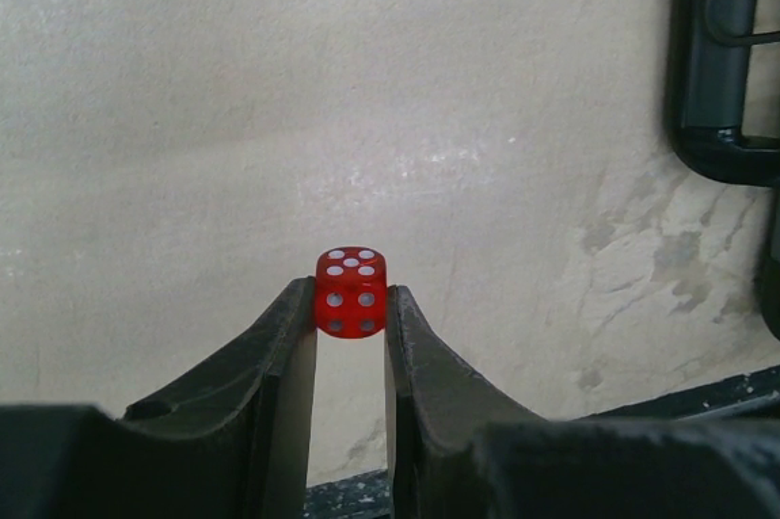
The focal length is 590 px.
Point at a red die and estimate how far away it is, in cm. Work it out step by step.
Location: (352, 267)
Endpoints: (315, 292), (385, 292)
Size in the image = 385 - 315 = 70 px
Physical size ≈ 1.6 cm
Depth = focal length · physical size / size in the image = 590 · 1.6 / 70 = 13.5 cm
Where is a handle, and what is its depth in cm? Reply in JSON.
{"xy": [735, 159], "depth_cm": 23.0}
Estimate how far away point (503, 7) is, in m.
0.214
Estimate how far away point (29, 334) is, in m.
0.221
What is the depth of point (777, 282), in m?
0.271
